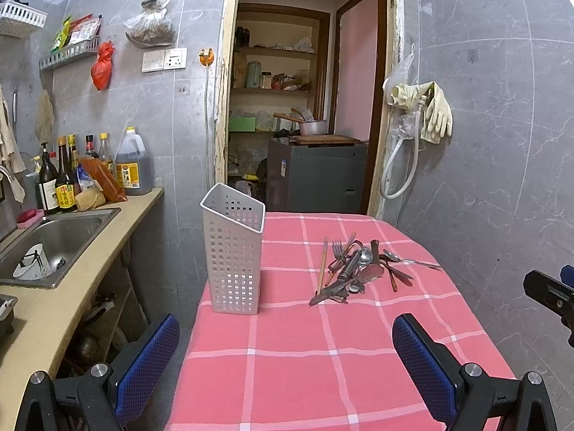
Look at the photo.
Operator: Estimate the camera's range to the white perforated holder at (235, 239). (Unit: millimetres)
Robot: 313 mm
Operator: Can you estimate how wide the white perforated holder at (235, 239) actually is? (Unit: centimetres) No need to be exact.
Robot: 7 cm
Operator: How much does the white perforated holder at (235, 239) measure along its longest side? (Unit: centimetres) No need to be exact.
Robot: 19 cm
